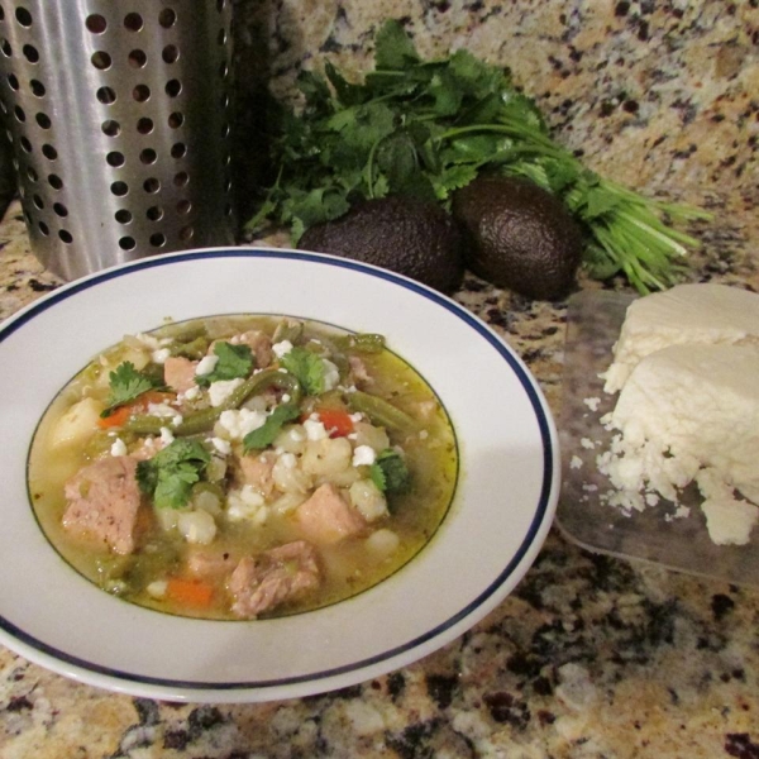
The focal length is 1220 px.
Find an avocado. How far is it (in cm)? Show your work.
Location: (396, 239)
Endpoints: (310, 227), (462, 252)
Apparent span = sqrt((462 - 310)^2 + (252 - 227)^2) = 154 px
Actual span ≈ 7.7 cm
Distance = focal length * actual span / apparent span = 1220 * 7.7 / 154 = 61.0 cm
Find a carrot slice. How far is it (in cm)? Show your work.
Location: (134, 407)
Endpoints: (98, 425), (172, 392)
Apparent span = sqrt((172 - 98)^2 + (425 - 392)^2) = 81 px
Actual span ≈ 3.5 cm
Distance = focal length * actual span / apparent span = 1220 * 3.5 / 81 = 52.7 cm
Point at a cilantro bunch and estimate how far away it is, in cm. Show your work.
Location: (448, 153)
Endpoints: (273, 108), (702, 218)
Apparent span = sqrt((702 - 273)^2 + (218 - 108)^2) = 443 px
Actual span ≈ 23.9 cm
Distance = focal length * actual span / apparent span = 1220 * 23.9 / 443 = 65.8 cm
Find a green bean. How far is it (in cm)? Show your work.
Location: (216, 411)
Endpoints: (130, 431), (296, 380)
Apparent span = sqrt((296 - 130)^2 + (431 - 380)^2) = 174 px
Actual span ≈ 7.4 cm
Distance = focal length * actual span / apparent span = 1220 * 7.4 / 174 = 51.9 cm
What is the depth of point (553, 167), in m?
0.665
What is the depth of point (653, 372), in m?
0.543
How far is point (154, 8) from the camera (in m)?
0.530
